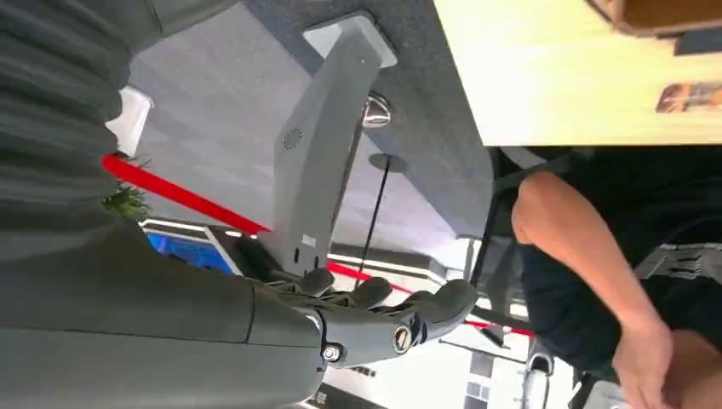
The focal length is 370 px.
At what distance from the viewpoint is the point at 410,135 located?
7.459 ft

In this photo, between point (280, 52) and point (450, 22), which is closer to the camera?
point (450, 22)

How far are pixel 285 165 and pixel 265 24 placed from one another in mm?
743

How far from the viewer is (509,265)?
0.957 m

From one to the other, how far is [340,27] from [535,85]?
1.245 m

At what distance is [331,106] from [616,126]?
104.5cm

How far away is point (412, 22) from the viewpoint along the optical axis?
4.668ft

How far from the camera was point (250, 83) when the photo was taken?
2.124m

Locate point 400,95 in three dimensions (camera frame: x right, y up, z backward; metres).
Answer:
(0.202, 0.576, -1.906)

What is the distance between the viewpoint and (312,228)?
1.308 metres

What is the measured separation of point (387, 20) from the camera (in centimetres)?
144.8

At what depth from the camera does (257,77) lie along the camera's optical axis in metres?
2.046

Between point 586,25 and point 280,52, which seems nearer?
point 586,25

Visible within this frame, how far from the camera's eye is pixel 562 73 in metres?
0.403

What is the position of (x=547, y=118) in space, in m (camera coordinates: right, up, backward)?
(0.245, 0.116, -0.482)

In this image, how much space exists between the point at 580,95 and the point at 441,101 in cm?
149.8

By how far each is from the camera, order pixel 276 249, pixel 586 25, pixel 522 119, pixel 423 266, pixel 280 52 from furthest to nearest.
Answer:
pixel 423 266 → pixel 280 52 → pixel 276 249 → pixel 522 119 → pixel 586 25
